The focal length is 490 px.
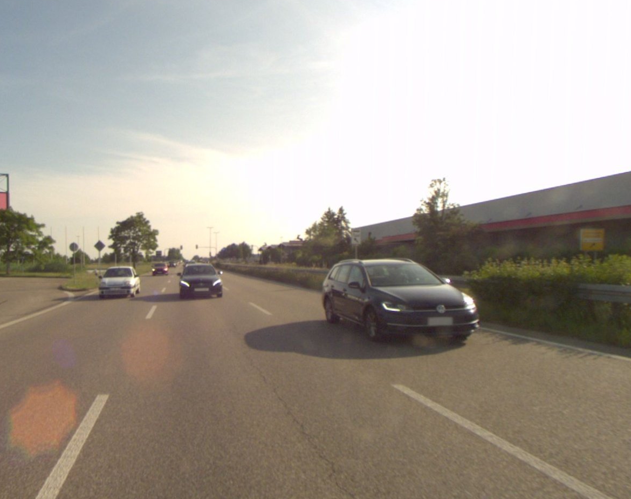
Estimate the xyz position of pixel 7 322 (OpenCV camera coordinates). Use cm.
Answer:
(-931, 219, 1296)

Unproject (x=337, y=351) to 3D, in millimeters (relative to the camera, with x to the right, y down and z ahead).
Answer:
(238, 1820, 9040)

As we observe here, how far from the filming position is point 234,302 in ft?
62.0

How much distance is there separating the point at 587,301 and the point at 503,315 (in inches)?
72.8

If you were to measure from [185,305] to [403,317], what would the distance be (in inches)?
382

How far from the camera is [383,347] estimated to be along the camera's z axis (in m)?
9.57

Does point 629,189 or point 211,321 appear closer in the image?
point 211,321

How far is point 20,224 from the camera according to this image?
188 feet

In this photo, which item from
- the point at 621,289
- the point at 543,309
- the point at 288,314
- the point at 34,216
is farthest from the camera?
the point at 34,216

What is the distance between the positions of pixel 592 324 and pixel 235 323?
736cm

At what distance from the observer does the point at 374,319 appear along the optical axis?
1059 centimetres

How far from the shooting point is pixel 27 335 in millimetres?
10590

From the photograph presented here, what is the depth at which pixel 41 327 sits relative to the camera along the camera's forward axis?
11.9 metres

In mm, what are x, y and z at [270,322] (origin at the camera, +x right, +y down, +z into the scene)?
(-1359, 1912, 12968)

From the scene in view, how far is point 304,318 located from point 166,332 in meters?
4.15

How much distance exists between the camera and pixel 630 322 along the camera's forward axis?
9.87 metres

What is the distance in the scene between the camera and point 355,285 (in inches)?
503

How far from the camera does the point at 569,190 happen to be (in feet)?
190

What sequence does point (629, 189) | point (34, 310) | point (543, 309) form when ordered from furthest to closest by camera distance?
point (629, 189) > point (34, 310) > point (543, 309)

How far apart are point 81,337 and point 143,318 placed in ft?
11.2

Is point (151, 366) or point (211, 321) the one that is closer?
point (151, 366)

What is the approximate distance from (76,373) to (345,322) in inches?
221

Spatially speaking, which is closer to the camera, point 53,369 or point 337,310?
point 53,369
